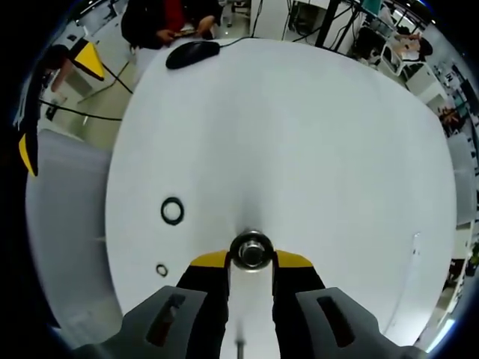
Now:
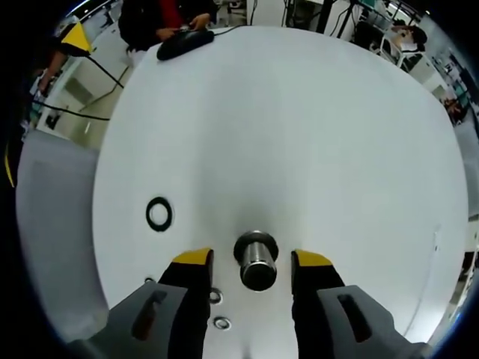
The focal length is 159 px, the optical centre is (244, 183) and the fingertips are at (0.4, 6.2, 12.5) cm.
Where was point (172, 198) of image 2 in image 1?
[184, 198]
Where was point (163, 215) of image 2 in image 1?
[176, 212]
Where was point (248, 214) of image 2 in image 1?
[247, 214]
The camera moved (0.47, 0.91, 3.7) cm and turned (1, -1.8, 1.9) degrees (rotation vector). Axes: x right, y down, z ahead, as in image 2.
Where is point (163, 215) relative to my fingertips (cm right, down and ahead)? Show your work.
In image 1: (176, 212)
Lens distortion: too large to triangulate
Depth by eye: about 14.0 cm
Right of the camera: about -8.0 cm
Down from the camera: about 3.2 cm
Offset = (right, down, depth) - fingertips = (-8.0, 3.2, 14.0) - (0.4, 6.2, 12.5) = (-8.4, -3.0, 1.5) cm
Between the fingers? no
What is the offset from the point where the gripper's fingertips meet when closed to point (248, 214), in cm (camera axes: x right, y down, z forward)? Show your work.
In image 1: (247, 214)
Lens distortion: small
Corrected for the turn = (247, 214) rotated by (-1, 1.8, -1.9) degrees = (253, 217)
Disparity in x = 253 - 248 = 5 px, too small to triangulate
Depth by eye: about 13.7 cm
Right of the camera = (x - centre x) * depth / focal length = (248 - 244) * 13.7 / 159 = 0.3 cm
Down from the camera = (y - centre y) * depth / focal length = (214 - 183) * 13.7 / 159 = 2.7 cm
Offset = (right, down, depth) - fingertips = (0.3, 2.7, 13.7) - (0.4, 6.2, 12.5) = (-0.1, -3.5, 1.2) cm
Between the fingers? no
